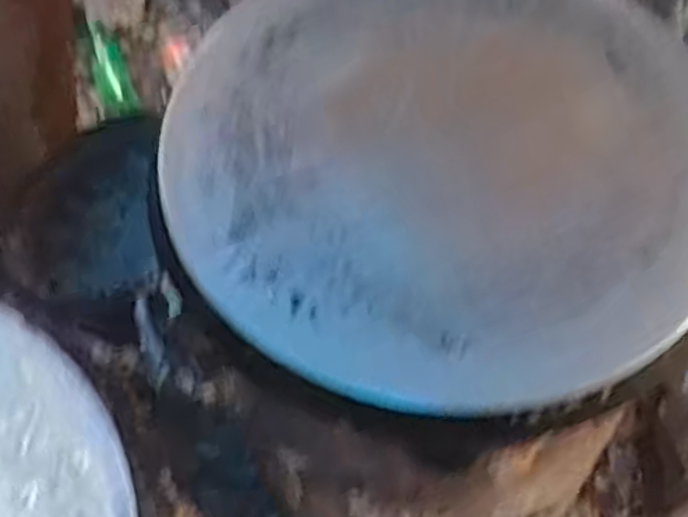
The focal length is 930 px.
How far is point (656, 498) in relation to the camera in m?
1.237

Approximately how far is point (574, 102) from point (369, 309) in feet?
0.848

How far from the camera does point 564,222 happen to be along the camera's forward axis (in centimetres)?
77.0

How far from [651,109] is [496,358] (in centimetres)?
27.2

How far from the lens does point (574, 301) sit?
2.624 feet

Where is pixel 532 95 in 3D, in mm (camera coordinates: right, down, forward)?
(150, -129, 733)

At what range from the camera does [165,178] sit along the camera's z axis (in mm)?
788

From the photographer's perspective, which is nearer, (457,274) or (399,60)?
(399,60)

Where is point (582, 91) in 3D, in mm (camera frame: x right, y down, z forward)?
(186, -130, 717)

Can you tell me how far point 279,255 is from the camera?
2.689 feet

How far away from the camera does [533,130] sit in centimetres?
74.7

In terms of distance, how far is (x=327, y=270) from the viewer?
818 mm

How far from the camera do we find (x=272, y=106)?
0.754 m

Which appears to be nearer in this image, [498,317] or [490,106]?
[490,106]

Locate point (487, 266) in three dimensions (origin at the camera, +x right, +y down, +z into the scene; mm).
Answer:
(128, 7, 820)

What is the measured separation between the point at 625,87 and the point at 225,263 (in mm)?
365

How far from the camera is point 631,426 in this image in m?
1.258

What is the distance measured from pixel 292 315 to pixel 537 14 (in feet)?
1.076

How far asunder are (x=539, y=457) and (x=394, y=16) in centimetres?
40.9

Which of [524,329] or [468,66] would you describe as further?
[524,329]

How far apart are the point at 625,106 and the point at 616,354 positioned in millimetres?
225
